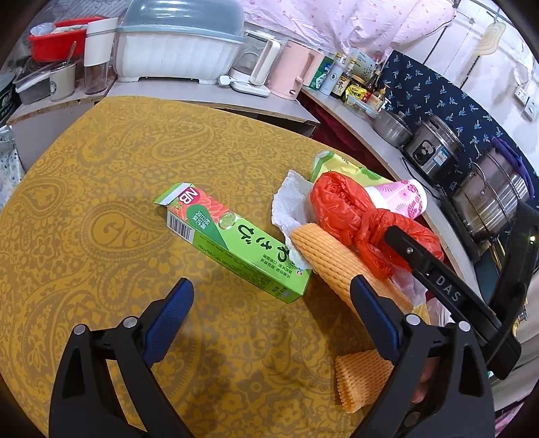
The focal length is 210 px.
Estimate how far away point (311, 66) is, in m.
0.60
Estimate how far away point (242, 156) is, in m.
0.31
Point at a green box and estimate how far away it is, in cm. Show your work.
Location: (235, 239)
Edges: (219, 262), (246, 220)
Apparent span = √((246 - 219)² + (262 - 220)²) = 50 px
Actual span ≈ 4.8 cm
Depth = focal length · actual span / apparent span = 210 · 4.8 / 50 = 20.2 cm
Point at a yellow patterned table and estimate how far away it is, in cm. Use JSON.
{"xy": [101, 202], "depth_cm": 17.3}
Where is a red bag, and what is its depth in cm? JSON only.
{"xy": [347, 216], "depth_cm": 19.7}
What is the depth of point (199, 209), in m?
0.19
